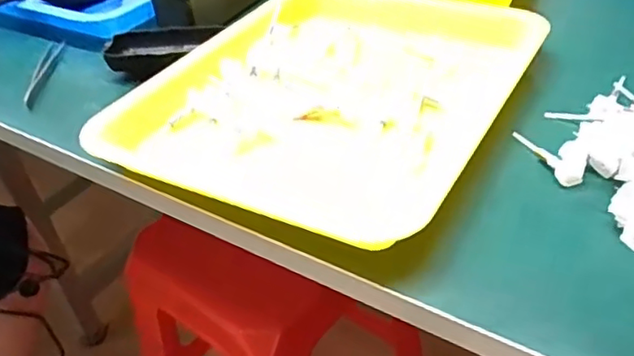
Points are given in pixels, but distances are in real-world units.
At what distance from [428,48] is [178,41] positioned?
0.245 metres

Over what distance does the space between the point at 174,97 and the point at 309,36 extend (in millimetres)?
151

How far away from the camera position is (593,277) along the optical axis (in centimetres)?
33.0

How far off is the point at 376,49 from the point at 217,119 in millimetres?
168

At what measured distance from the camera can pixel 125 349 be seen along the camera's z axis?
1289 millimetres

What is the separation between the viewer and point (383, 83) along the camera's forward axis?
0.511 meters

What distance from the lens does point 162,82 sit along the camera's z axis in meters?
0.484

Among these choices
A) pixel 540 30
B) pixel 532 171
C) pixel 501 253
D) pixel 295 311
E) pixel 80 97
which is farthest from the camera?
pixel 295 311

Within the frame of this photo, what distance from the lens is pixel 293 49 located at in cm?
55.2

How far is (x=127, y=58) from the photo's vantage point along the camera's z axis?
1.842ft

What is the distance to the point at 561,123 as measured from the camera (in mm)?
447

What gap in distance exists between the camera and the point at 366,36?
0.567 m

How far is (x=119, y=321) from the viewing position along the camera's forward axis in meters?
1.287

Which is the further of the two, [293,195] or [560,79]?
[560,79]

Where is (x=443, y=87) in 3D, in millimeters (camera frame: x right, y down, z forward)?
(102, -73, 482)

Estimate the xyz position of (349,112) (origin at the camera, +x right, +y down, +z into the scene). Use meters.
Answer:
(0.026, -0.050, 0.465)

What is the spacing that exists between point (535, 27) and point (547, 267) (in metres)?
0.253

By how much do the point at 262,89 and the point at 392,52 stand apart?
125mm

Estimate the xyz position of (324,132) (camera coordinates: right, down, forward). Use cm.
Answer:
(0.6, -3.4, 46.1)

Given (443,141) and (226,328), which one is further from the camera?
(226,328)

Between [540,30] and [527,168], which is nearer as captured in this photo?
[527,168]

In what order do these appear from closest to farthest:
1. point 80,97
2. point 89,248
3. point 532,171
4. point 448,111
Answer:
point 532,171 < point 448,111 < point 80,97 < point 89,248

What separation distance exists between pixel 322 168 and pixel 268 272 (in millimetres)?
241
